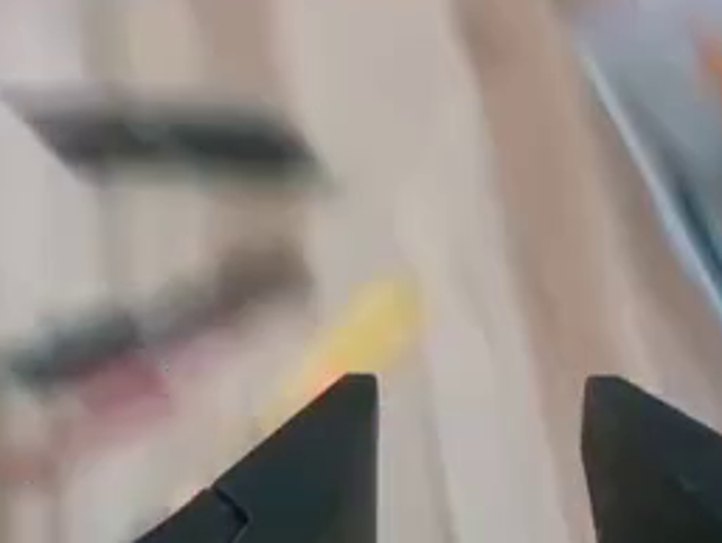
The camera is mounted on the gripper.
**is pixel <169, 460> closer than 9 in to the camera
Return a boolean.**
False

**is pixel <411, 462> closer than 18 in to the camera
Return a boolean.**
True

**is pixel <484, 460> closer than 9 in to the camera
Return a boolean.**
False

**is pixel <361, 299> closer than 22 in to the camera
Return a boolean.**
True

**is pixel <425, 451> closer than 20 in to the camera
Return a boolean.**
True

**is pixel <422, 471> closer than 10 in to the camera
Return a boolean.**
False

